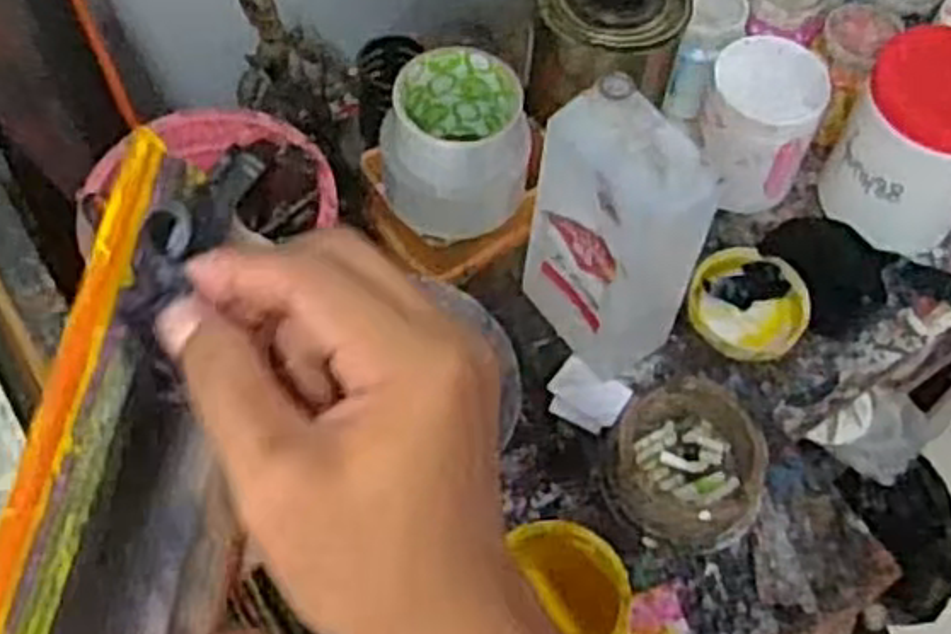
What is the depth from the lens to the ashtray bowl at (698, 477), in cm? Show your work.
Edge pixels: (689, 378), (689, 555)
True span across the view ~ 11.2 cm
Span in the image = 555 - 378 = 177 px
Focal length ~ 1110 px
Depth = focal length * true span / span in the image = 1110 * 11.2 / 177 = 70.2 cm
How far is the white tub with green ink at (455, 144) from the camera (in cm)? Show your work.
Edge pixels: (455, 45), (455, 245)
True span across the view ~ 13.5 cm
Span in the image = 245 - 45 = 200 px
Depth = focal length * true span / span in the image = 1110 * 13.5 / 200 = 74.9 cm
